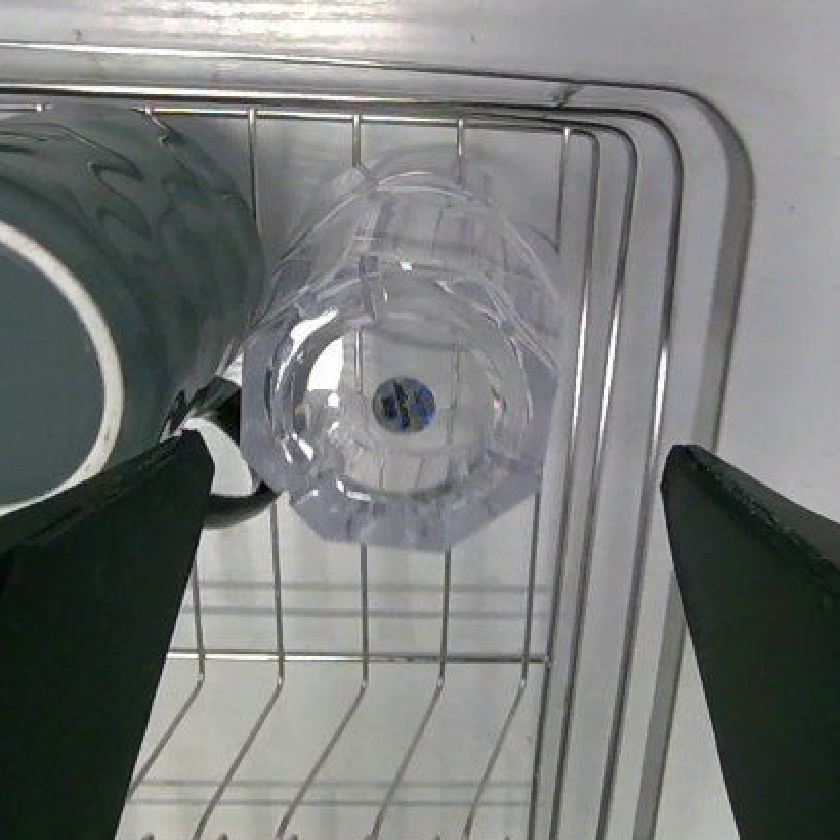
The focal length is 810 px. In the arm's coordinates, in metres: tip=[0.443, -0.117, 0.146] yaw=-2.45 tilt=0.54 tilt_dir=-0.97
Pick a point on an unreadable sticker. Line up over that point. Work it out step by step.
Unreadable sticker: pixel (404, 406)
Going straight down, the gripper lands at: (433, 419)
Error right in the image ≈ -0.005 m
Error up in the image ≈ 0.003 m
Image right, in the arm's axes = (cos(yaw), sin(yaw)) = (cos(-2.45), sin(-2.45)) = (-0.770, -0.638)
Image up, in the arm's axes = (-sin(yaw), cos(yaw)) = (0.638, -0.770)
Move = error right × image right + error up × image up = -0.005 × (-0.770, -0.638) + 0.003 × (0.638, -0.770) = (0.006, 0.001) m
Goal = tip + move = (0.443, -0.117) + (0.006, 0.001) = (0.449, -0.116) m
Distance to move = √(0.006² + 0.001²) = 0.006 m
Lined up already (within 0.02 m)? 0.006 < 0.02, so yes
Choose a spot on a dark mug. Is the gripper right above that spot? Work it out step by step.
Dark mug: pixel (9, 326)
Going straight down, the gripper lands at: (433, 419)
Error right in the image ≈ -0.083 m
Error up in the image ≈ 0.021 m
Image right, in the arm's axes = (cos(yaw), sin(yaw)) = (cos(-2.45), sin(-2.45)) = (-0.770, -0.638)
Image up, in the arm's axes = (-sin(yaw), cos(yaw)) = (0.638, -0.770)
Move = error right × image right + error up × image up = -0.083 × (-0.770, -0.638) + 0.021 × (0.638, -0.770) = (0.077, 0.037) m
Goal = tip + move = (0.443, -0.117) + (0.077, 0.037) = (0.520, -0.080) m
Distance to move = √(0.077² + 0.037²) = 0.085 m
Lined up (within 0.02 m)? 0.085 ≥ 0.02, so no
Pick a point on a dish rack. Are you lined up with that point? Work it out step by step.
Dish rack: pixel (664, 337)
Going straight down, the gripper lands at: (433, 419)
Error right in the image ≈ 0.082 m
Error up in the image ≈ -0.019 m (as if seen from straight overhead; perspective puts the point's pixel above the landing spot)
Image right, in the arm's axes = (cos(yaw), sin(yaw)) = (cos(-2.45), sin(-2.45)) = (-0.770, -0.638)
Image up, in the arm's axes = (-sin(yaw), cos(yaw)) = (0.638, -0.770)
Move = error right × image right + error up × image up = 0.082 × (-0.770, -0.638) + (-0.019) × (0.638, -0.770) = (-0.075, -0.038) m
Goal = tip + move = (0.443, -0.117) + (-0.075, -0.038) = (0.368, -0.155) m
Distance to move = √((-0.075)² + (-0.038)²) = 0.084 m
Lined up (within 0.02 m)? 0.084 ≥ 0.02, so no
